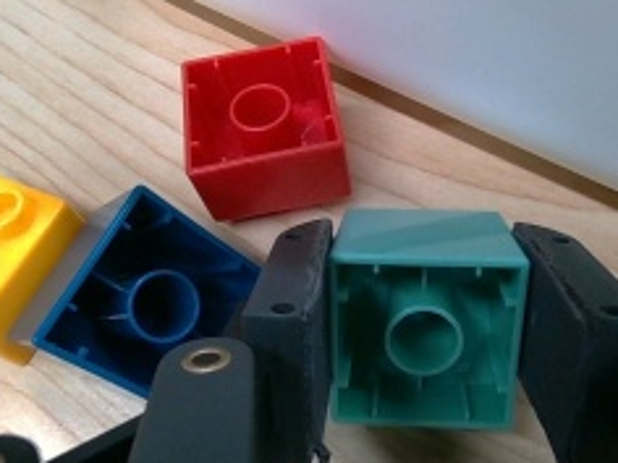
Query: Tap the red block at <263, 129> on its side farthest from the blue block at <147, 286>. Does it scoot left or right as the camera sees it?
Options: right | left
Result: left
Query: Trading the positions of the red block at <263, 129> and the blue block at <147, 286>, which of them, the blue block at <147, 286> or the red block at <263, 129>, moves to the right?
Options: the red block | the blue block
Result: the blue block
